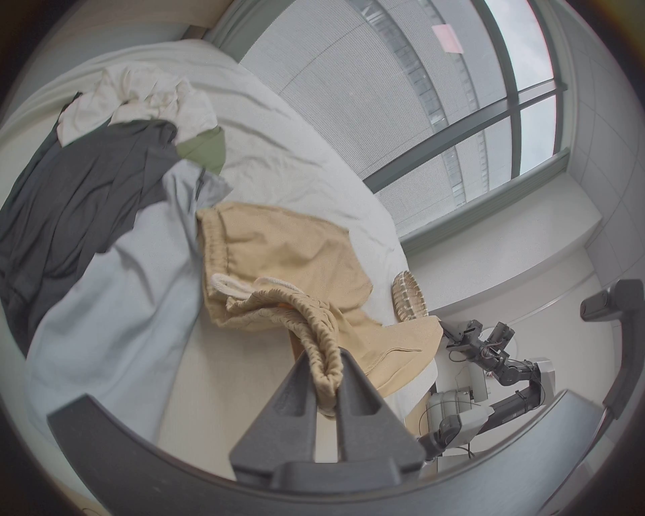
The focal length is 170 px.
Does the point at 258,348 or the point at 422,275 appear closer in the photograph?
the point at 258,348

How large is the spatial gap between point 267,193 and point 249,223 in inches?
6.00

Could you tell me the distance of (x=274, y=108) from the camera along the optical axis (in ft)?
1.969

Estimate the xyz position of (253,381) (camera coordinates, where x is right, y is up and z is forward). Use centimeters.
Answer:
(-8.9, -16.1, 19.1)

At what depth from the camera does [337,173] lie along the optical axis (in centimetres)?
80.8

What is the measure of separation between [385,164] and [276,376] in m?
1.616

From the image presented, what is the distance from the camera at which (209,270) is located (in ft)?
0.579

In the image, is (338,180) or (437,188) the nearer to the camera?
(338,180)

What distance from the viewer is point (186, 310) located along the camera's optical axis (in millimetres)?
159

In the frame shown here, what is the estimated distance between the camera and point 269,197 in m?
0.363

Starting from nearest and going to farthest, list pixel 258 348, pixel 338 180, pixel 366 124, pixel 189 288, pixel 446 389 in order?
1. pixel 189 288
2. pixel 258 348
3. pixel 338 180
4. pixel 366 124
5. pixel 446 389

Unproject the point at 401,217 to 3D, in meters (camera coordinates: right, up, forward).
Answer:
(0.840, 0.439, 1.699)

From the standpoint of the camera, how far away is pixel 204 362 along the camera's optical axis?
159 mm

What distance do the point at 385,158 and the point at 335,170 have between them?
76.3cm

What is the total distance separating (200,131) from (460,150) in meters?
1.760

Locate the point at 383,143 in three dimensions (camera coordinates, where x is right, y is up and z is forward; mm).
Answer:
(483, 903, 1165)

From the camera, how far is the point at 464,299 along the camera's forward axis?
5.105 feet

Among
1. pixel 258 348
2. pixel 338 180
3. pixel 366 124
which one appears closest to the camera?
pixel 258 348

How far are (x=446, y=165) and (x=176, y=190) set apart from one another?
1.794 m

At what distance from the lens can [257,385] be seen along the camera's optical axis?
0.192 metres

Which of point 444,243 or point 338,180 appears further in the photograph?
point 444,243

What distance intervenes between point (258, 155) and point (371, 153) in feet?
3.862

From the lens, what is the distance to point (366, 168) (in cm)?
135.7
